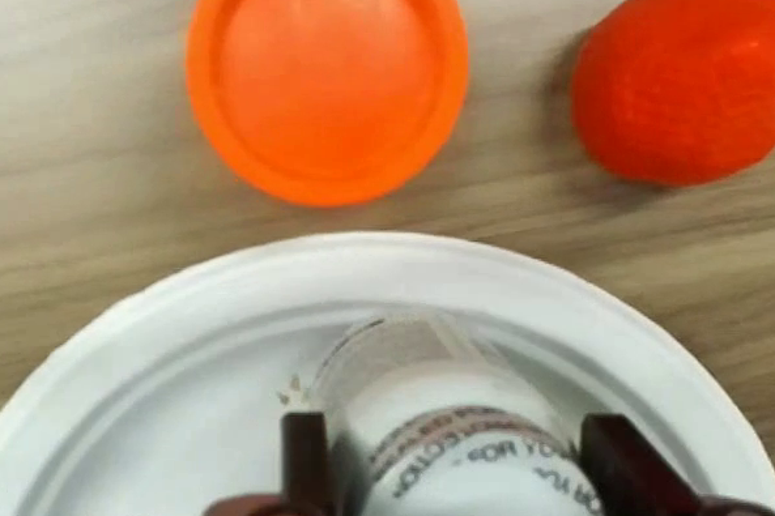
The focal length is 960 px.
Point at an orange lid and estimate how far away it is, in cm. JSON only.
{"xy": [328, 26], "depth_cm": 17.3}
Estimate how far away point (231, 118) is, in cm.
17.5
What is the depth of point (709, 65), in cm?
18.1
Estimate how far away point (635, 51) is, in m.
0.19
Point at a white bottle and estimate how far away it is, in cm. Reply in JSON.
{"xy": [473, 503], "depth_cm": 14.3}
